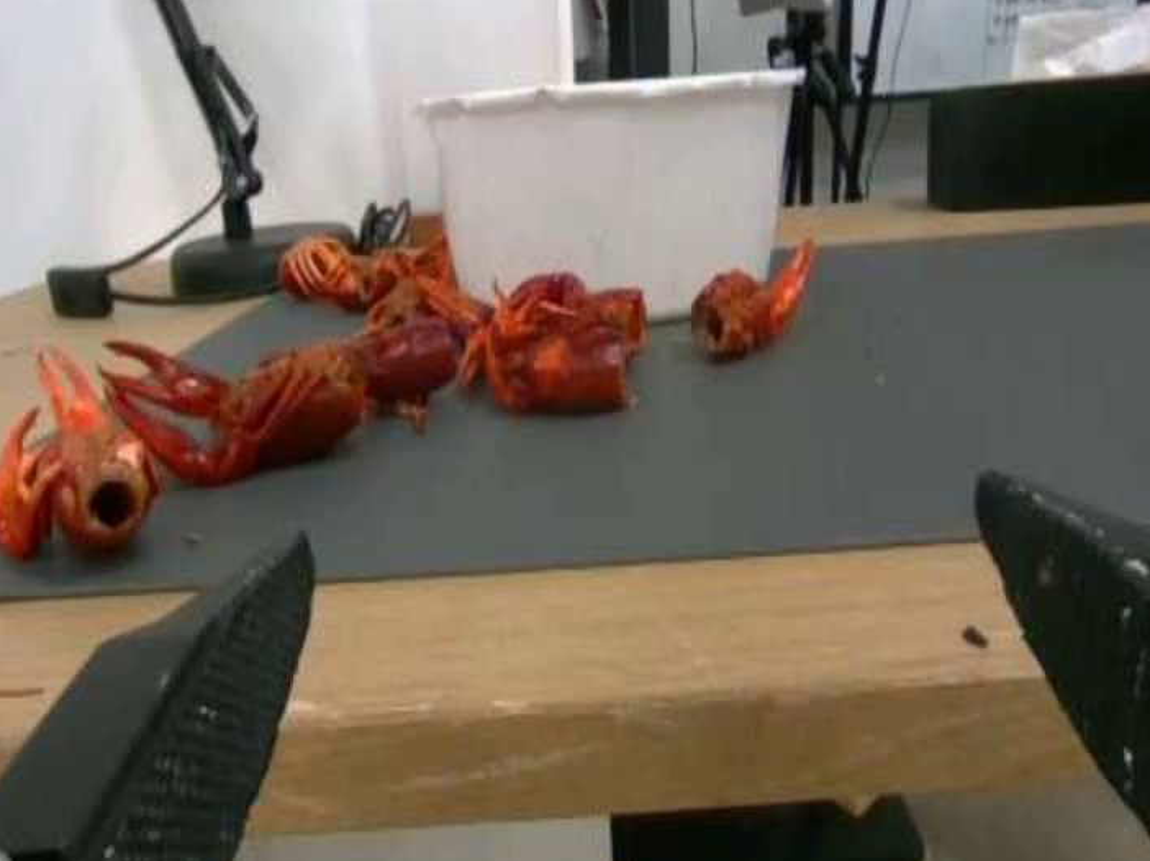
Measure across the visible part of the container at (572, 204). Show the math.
Physical span ≈ 17.7 cm
Opposite edges: (445, 213), (778, 190)
Apparent span = √((778 − 445)² + (213 − 190)²) = 334 px
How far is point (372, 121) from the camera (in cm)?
76.2
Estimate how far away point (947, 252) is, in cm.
52.4
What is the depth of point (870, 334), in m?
0.370
